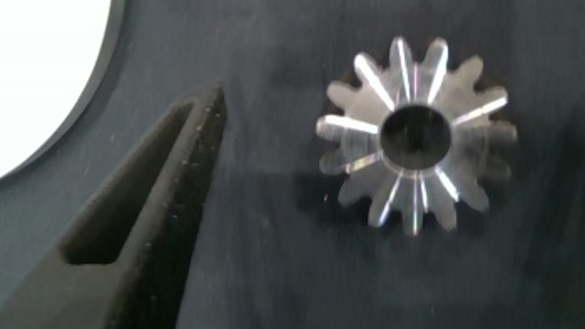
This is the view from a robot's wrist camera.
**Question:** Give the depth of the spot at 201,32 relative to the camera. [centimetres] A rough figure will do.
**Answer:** 14

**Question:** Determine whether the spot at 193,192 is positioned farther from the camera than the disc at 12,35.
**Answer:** no

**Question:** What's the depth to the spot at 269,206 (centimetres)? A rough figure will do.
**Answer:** 15

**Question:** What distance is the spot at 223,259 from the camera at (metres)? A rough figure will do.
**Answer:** 0.16

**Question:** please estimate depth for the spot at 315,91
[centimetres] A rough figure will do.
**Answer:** 14

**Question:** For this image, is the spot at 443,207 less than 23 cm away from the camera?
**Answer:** yes

